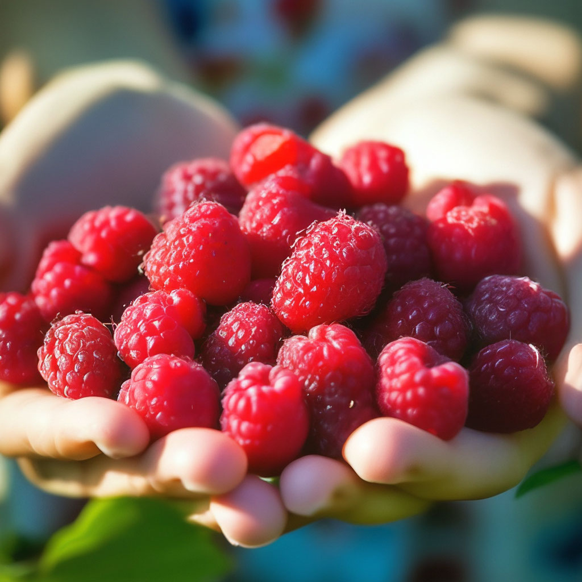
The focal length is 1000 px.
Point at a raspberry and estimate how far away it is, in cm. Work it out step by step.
Pixel: (332, 383)
Opposite edges: (320, 325), (340, 456)
Size in the image = √((340 − 320)² + (456 − 325)²) = 133 px
Real size ≈ 2.7 cm
Distance = focal length × real size ÷ size in the image = 1000 × 2.7 ÷ 133 = 20.3 cm
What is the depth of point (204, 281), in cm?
23.2
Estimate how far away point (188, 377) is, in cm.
20.4
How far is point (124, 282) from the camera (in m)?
0.258
